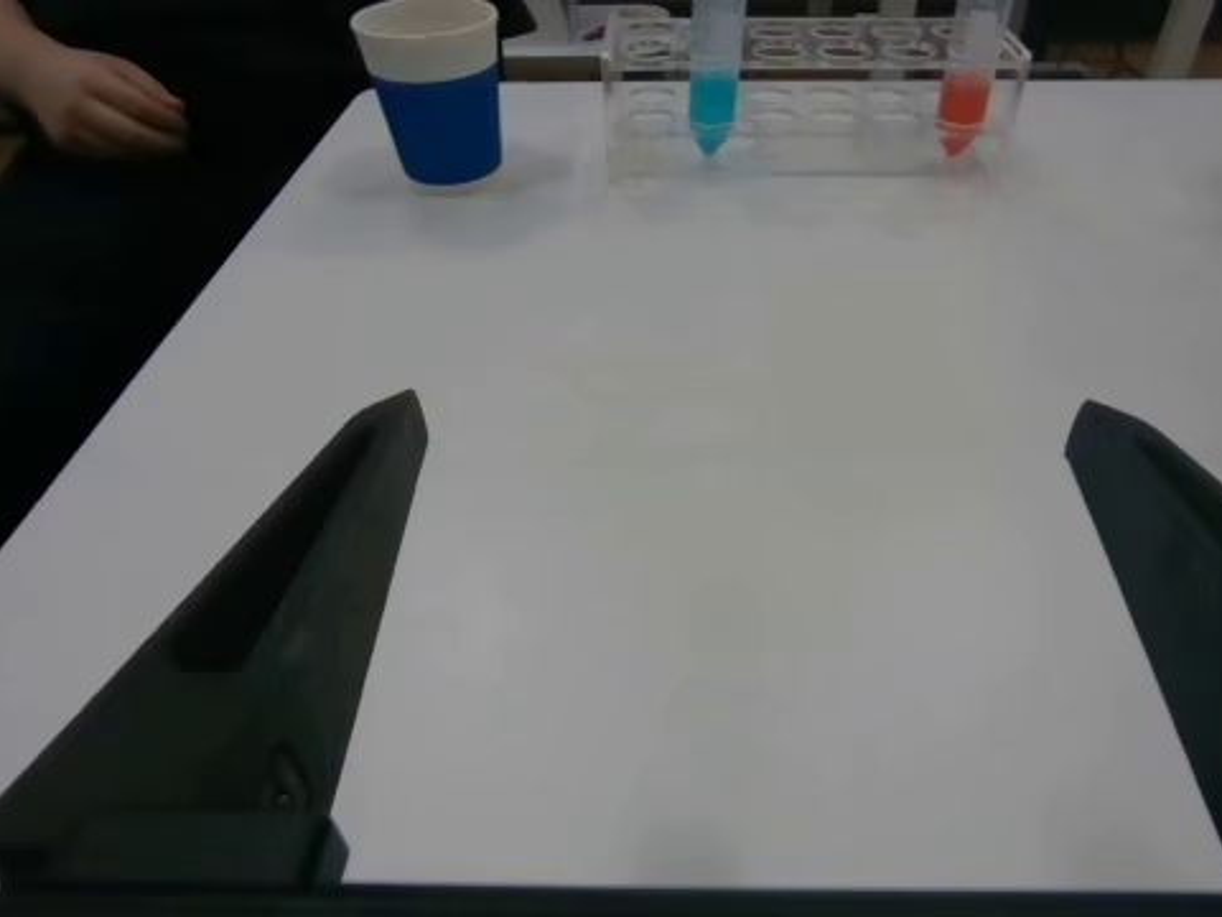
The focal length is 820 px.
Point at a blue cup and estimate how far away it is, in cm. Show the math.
Pixel: (426, 39)
Endpoints: (377, 94), (497, 90)
Size in pixels = √((497 - 377)² + (94 - 90)²) = 120 px
Physical size ≈ 6.4 cm
Depth = focal length × physical size / size in pixels = 820 × 6.4 / 120 = 43.7 cm
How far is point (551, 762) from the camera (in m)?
0.238
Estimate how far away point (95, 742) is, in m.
0.071
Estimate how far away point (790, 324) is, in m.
0.392
